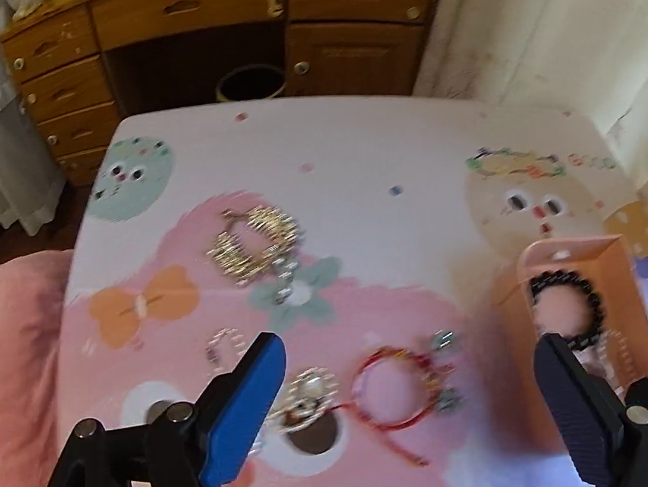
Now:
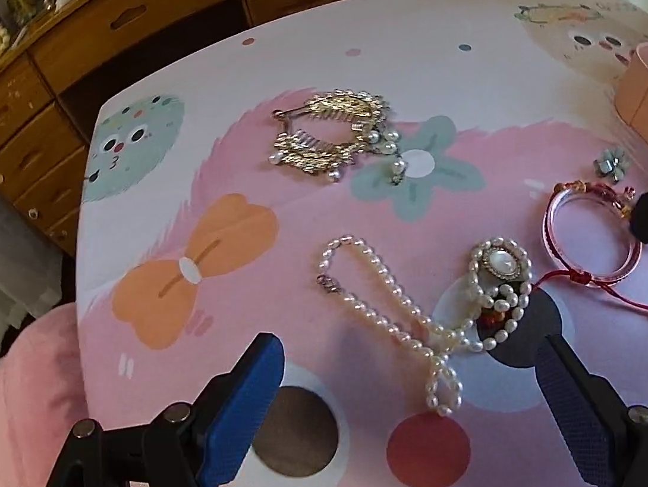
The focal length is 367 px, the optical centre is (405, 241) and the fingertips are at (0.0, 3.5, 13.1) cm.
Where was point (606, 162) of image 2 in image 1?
[441, 339]
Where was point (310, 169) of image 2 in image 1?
[229, 272]
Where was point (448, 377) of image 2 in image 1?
[256, 437]
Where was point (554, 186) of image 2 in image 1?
[381, 347]
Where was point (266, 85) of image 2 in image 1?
[232, 176]
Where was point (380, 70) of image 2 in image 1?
[317, 195]
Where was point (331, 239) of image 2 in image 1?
[224, 327]
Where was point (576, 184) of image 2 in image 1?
[399, 351]
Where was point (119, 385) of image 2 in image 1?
[81, 358]
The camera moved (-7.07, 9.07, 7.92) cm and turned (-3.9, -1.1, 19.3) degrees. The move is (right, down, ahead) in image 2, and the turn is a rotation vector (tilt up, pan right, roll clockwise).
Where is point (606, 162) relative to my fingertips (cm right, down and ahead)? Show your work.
Same point in image 1: (441, 339)
Lens distortion: too large to triangulate
Depth by eye ≈ 19.1 cm
Right of the camera ≈ 12.0 cm
Down from the camera ≈ -4.7 cm
Offset = (right, down, depth) - fingertips = (12.0, -4.7, 19.1) - (0.0, 3.5, 13.1) = (12.0, -8.2, 6.0) cm
Would the fingertips close on that exact spot? no
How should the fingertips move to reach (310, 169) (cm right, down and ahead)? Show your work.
Same point in image 1: (229, 272)
Lens distortion: too large to triangulate
Depth by eye ≈ 19.8 cm
Right of the camera ≈ -5.3 cm
Down from the camera ≈ -4.1 cm
Offset = (right, down, depth) - fingertips = (-5.3, -4.1, 19.8) - (0.0, 3.5, 13.1) = (-5.3, -7.6, 6.7) cm
Would the fingertips close on that exact spot? no
